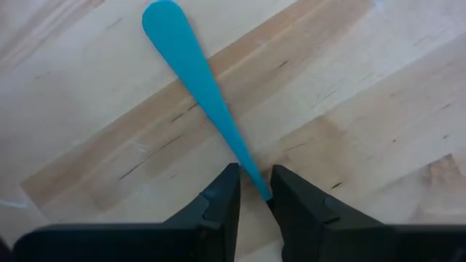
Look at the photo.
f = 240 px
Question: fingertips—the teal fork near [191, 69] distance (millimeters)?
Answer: 55

